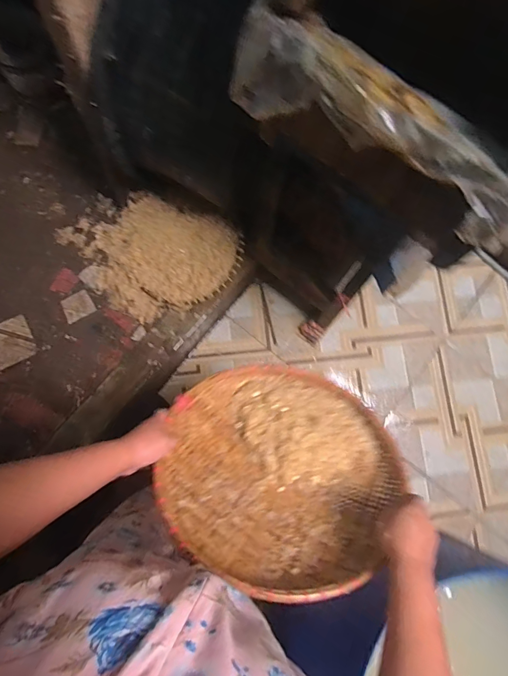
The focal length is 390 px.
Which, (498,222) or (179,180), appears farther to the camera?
(179,180)

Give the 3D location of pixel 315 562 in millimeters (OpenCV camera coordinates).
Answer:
(80, 294, 505)

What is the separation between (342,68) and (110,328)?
3.043 feet

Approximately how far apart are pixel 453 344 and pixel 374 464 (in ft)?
2.991

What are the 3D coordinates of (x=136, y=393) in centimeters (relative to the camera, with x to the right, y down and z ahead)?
(-33.3, 15.6, 109.0)

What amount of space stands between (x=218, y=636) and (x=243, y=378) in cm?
43.9

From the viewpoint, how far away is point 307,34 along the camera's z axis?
17.32 inches

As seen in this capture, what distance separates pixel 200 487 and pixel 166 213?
81.9 cm

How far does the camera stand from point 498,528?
4.032ft

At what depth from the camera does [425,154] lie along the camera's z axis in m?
0.438

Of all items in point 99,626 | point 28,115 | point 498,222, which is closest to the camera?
point 99,626

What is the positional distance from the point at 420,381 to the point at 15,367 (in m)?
1.255

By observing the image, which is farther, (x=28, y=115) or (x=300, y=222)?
(x=28, y=115)

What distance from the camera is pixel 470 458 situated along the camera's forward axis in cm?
123.6

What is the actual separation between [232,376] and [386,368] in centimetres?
77.9

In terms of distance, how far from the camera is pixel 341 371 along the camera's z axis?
1280 mm

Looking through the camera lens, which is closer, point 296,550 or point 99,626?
point 99,626

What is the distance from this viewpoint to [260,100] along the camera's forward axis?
515mm

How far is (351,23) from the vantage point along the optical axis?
419 millimetres

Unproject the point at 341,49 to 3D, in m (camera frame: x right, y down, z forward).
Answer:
(0.098, -0.326, 0.435)

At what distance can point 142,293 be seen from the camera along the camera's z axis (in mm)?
1143

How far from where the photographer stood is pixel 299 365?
50.28 inches

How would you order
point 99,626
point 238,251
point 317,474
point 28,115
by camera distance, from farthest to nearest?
1. point 28,115
2. point 238,251
3. point 317,474
4. point 99,626
